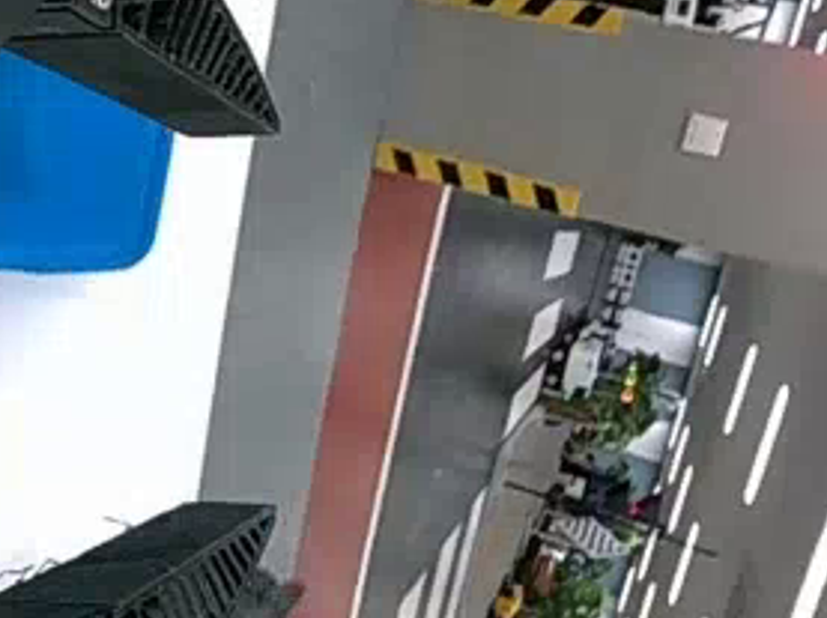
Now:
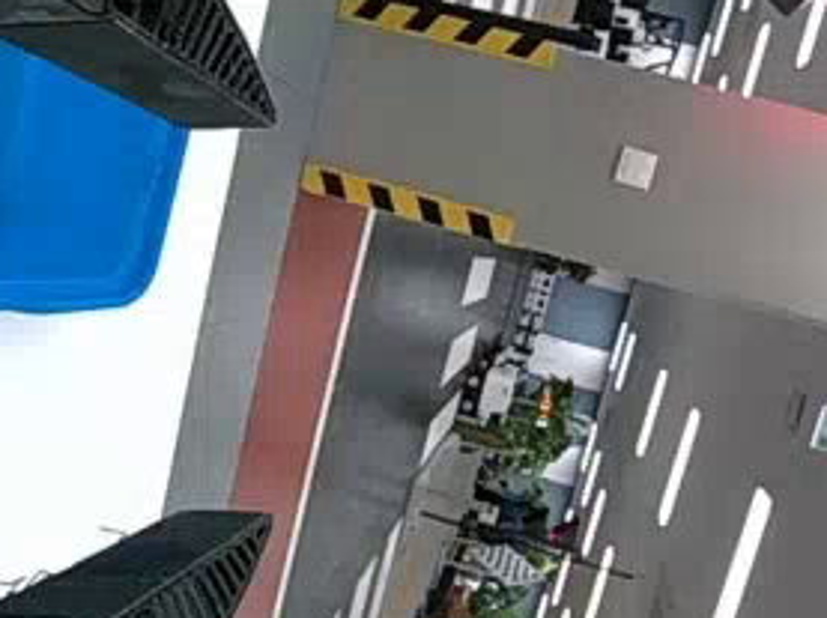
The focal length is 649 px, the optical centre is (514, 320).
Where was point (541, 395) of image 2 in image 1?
[627, 370]
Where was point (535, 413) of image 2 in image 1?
[620, 388]
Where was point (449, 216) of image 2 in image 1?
[516, 190]
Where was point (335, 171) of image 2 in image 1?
[407, 149]
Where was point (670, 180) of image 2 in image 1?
[741, 147]
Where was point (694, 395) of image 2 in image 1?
[783, 371]
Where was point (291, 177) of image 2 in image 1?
[365, 156]
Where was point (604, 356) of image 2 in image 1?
[694, 331]
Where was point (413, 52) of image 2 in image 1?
[478, 27]
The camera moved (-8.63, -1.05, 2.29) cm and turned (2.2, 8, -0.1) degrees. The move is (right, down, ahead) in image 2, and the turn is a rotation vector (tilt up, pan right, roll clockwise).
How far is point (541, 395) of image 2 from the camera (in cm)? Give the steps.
Same point in image 1: (627, 370)
Lens distortion: small
With the camera's turn undone = (627, 370) rotated by (-2.2, -8, 0.1) degrees = (535, 394)
Shift in x = 535 - 541 = -6 px, too small to triangulate
Estimated depth ≈ 1034.6 cm
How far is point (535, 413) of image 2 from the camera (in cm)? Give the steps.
Same point in image 1: (620, 388)
Lens distortion: small
With the camera's turn undone = (620, 388) rotated by (-2.2, -8, 0.1) degrees = (529, 412)
Shift in x = 529 - 535 = -6 px, too small to triangulate
Estimated depth ≈ 970.5 cm
